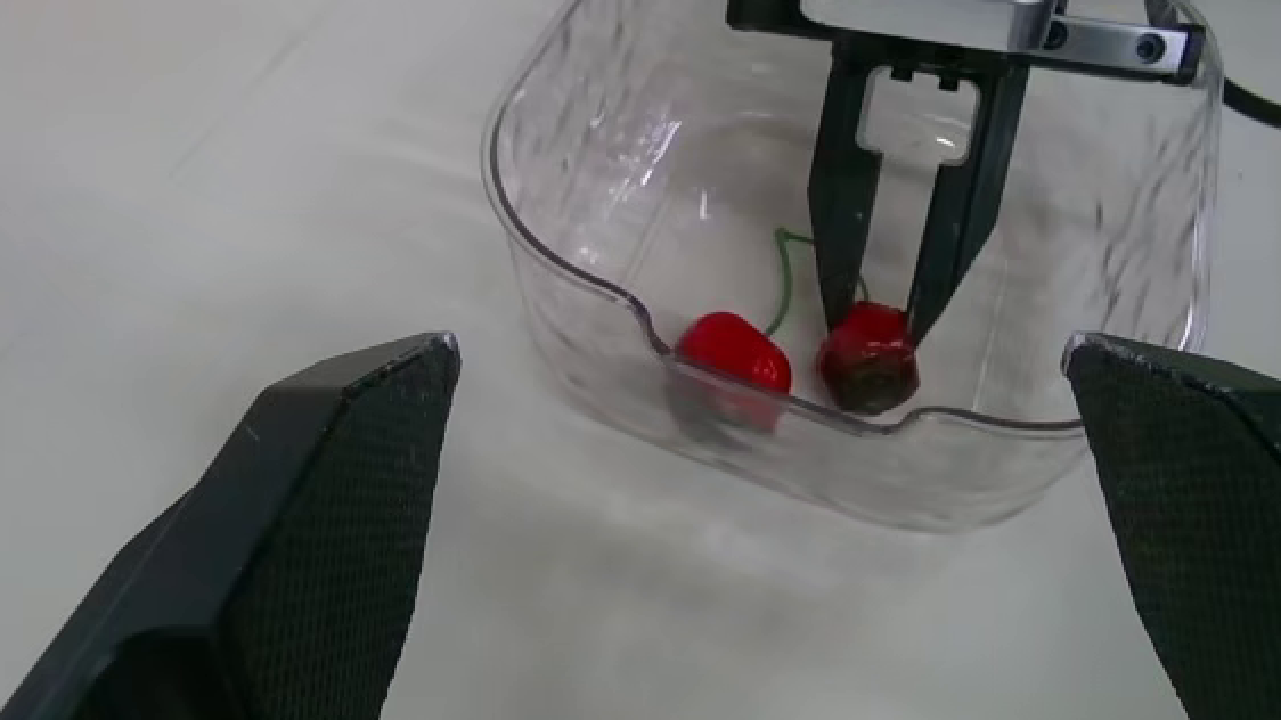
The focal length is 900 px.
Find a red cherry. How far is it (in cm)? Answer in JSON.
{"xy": [869, 354], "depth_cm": 22.1}
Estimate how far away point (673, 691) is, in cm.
19.7
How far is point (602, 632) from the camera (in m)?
0.203
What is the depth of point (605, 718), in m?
0.192
